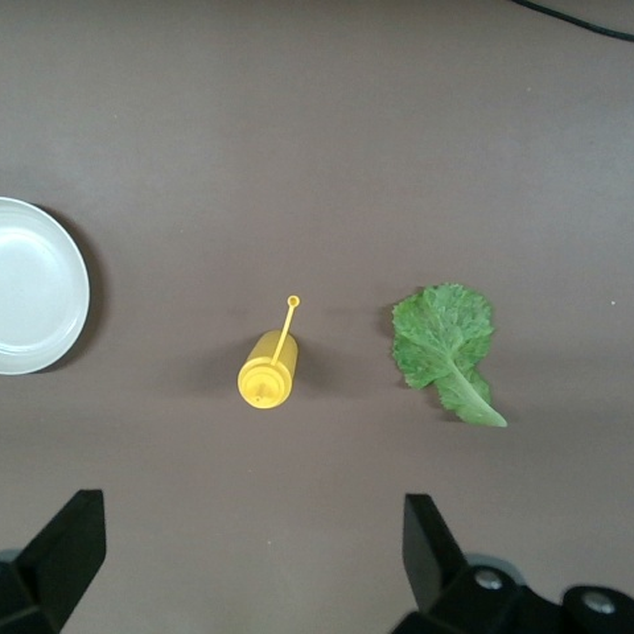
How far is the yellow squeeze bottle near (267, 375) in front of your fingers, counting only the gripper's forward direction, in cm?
27.3 cm or so.
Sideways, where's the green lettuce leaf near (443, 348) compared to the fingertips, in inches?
Best guess: 7.0 in right.
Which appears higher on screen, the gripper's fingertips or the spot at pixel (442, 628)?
The gripper's fingertips are higher in the photo.
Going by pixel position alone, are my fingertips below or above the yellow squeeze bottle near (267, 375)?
The fingertips appear below the yellow squeeze bottle near (267, 375) in the shot.
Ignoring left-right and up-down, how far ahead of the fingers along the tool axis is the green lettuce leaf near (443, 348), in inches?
Around 15.3 in forward.
